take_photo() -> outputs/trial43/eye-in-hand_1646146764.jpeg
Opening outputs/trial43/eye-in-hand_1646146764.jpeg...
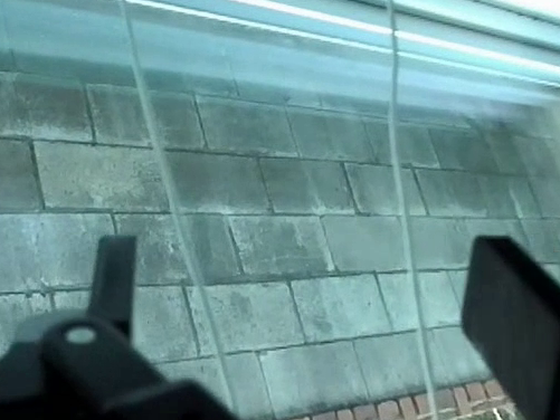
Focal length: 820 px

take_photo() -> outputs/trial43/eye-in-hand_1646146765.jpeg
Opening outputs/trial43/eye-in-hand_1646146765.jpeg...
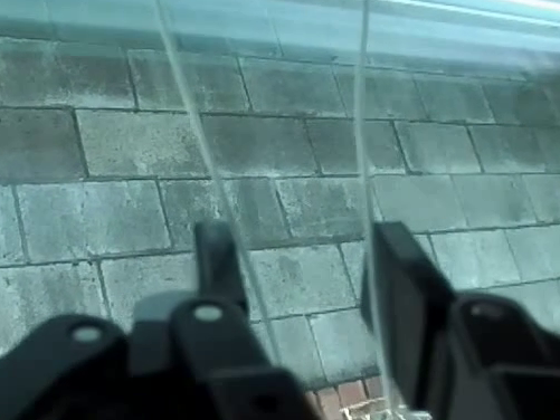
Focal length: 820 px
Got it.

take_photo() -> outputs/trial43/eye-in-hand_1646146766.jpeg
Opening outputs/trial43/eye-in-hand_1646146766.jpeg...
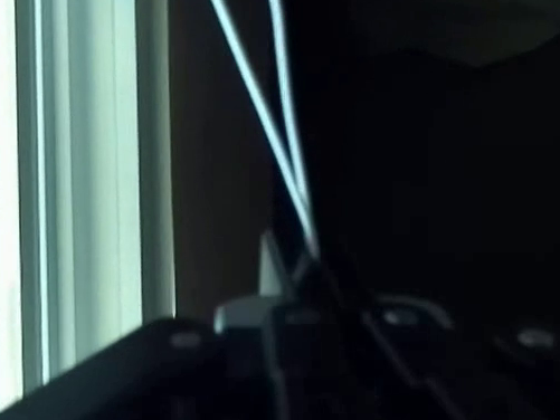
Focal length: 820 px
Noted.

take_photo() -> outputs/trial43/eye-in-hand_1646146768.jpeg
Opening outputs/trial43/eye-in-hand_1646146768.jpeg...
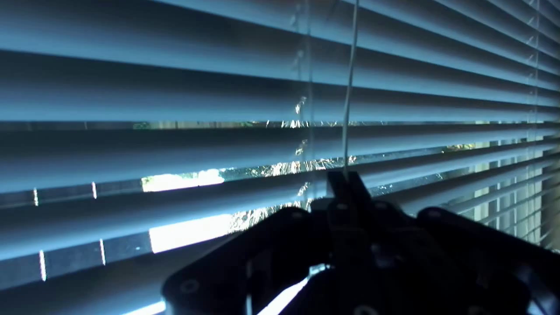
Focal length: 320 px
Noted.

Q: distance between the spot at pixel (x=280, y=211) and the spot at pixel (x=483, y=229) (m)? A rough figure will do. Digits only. 0.07
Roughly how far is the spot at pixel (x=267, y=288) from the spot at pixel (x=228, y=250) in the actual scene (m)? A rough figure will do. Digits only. 0.02
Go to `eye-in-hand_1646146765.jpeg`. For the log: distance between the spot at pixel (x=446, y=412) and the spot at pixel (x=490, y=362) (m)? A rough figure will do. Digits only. 0.02
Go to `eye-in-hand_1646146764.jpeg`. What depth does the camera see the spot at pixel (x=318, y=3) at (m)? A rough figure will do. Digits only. 0.50
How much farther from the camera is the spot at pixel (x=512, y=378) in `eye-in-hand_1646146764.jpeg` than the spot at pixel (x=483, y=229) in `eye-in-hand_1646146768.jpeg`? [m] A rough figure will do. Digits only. 0.04
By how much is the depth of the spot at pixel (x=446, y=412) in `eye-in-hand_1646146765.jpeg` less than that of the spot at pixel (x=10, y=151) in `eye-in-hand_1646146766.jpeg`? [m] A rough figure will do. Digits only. 0.37
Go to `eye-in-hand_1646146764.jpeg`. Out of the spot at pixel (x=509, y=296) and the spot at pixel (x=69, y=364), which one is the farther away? spot at pixel (x=509, y=296)
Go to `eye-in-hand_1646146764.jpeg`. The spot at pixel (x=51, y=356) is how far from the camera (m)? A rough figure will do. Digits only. 0.11
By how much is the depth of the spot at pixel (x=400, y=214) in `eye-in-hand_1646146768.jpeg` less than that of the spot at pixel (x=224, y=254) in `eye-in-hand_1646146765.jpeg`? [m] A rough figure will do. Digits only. 0.03
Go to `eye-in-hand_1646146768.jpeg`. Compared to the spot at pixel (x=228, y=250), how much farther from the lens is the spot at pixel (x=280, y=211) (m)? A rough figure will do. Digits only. 0.02
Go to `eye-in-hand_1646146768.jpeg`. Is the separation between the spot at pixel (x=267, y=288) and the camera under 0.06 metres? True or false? false
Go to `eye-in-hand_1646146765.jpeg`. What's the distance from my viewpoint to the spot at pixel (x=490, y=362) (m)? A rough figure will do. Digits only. 0.12
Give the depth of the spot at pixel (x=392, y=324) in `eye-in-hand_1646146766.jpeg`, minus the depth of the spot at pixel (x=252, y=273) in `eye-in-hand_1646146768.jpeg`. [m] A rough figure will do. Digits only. 0.03
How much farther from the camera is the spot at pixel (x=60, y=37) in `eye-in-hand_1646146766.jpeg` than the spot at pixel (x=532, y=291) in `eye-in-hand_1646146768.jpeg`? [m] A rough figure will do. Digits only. 0.43
